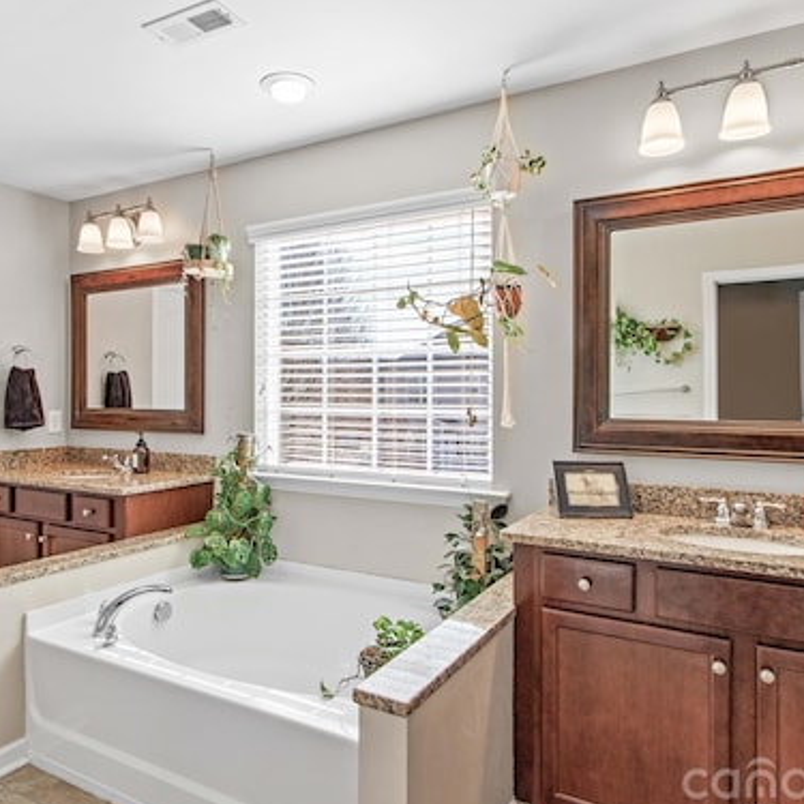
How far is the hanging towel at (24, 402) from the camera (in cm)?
378.0
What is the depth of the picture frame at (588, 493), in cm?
238.9
